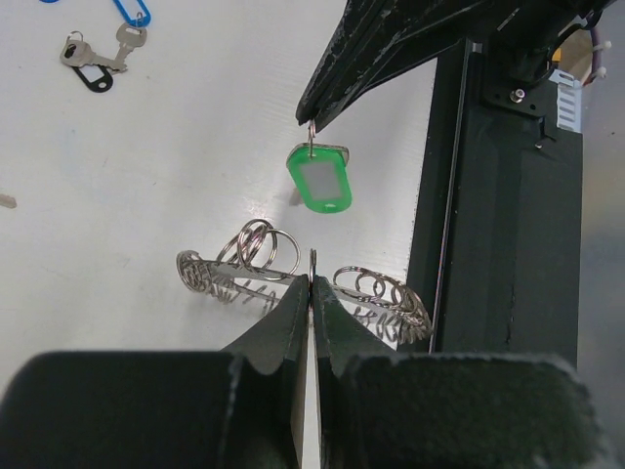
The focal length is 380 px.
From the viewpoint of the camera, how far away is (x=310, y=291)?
0.472 ft

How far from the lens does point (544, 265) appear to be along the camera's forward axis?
0.354 metres

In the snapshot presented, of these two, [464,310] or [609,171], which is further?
[609,171]

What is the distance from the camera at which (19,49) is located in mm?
318

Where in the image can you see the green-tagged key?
(318, 183)

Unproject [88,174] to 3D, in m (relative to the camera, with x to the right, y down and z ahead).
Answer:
(-0.182, -0.053, 0.306)

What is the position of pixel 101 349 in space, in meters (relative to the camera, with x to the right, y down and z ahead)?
(-0.158, 0.080, 0.280)

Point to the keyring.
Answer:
(385, 293)

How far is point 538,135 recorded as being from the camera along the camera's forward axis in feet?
1.267

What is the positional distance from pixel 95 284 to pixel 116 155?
0.348 feet

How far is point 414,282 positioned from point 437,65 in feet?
0.748

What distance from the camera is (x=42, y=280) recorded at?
28.4cm

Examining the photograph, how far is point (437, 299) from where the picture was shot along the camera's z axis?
337 millimetres

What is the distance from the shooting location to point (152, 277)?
29.7cm

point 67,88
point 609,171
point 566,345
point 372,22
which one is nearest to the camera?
point 372,22

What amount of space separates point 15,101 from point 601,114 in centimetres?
56.3

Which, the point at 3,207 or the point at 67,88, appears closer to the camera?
the point at 3,207

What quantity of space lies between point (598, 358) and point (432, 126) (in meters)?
0.263

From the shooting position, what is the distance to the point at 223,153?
32.9cm
